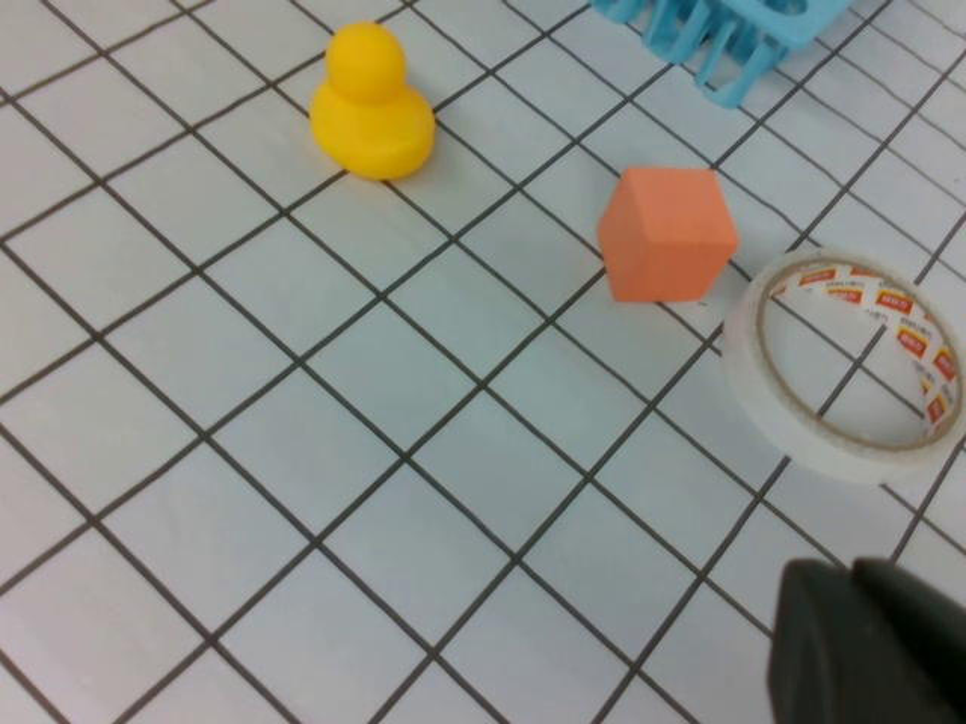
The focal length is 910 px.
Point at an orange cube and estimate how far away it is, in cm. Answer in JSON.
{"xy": [664, 233], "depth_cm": 32.3}
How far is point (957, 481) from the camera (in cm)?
34.9
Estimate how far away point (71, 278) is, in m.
0.303
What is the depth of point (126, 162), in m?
0.330
